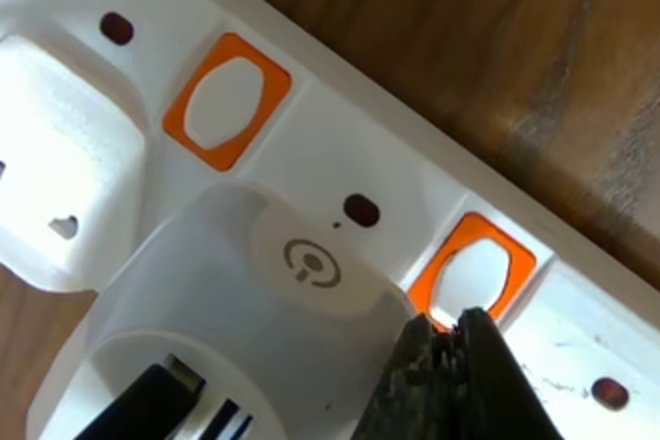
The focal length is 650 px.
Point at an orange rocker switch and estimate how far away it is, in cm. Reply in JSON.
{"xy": [479, 273], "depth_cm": 11.6}
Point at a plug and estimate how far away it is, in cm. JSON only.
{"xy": [39, 145], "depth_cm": 12.1}
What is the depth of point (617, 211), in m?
0.130
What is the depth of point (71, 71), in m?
0.116
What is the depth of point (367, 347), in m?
0.092
